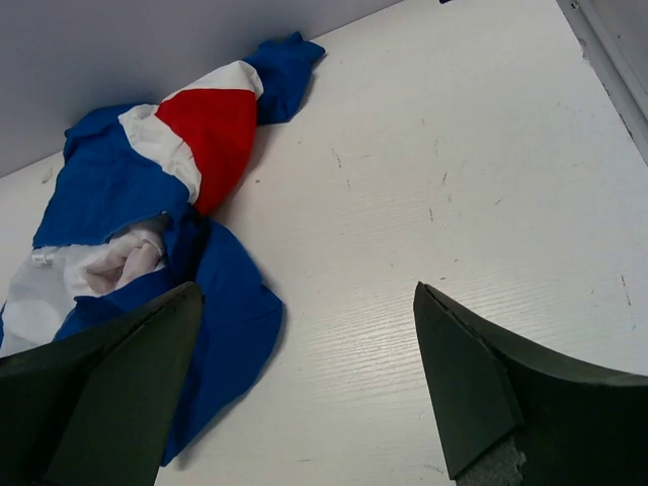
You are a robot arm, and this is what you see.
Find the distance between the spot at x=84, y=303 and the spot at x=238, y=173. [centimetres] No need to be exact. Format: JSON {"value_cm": 23}
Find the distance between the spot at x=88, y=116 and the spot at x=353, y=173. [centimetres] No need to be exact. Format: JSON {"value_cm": 47}
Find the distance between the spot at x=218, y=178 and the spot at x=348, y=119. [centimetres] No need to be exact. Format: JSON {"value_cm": 18}
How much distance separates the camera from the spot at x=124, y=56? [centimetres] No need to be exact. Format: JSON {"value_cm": 57}
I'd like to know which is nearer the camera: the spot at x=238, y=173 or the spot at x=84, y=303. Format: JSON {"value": "spot at x=84, y=303"}
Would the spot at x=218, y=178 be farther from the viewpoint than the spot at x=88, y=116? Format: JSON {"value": false}
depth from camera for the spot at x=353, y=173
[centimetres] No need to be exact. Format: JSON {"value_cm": 46}
